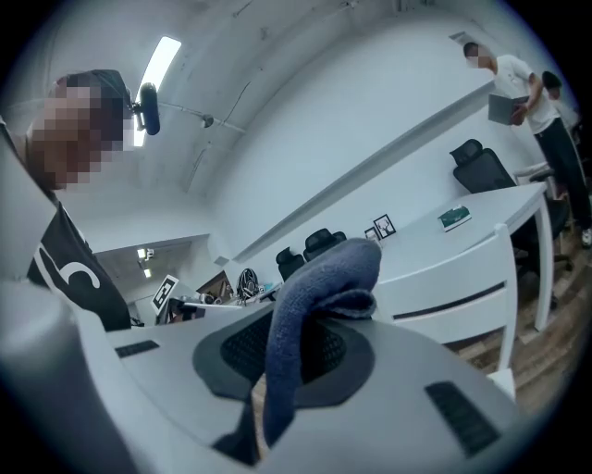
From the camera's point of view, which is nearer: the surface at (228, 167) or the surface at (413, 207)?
the surface at (413, 207)
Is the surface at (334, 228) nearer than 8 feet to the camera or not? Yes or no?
yes
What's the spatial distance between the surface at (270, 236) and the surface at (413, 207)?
5.9 feet
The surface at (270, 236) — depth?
6.8 feet
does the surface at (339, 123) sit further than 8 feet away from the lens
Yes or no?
no
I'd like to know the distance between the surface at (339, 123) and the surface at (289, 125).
2.0 feet
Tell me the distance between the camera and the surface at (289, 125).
4.7 feet
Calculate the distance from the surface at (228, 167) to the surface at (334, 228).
6.5 feet
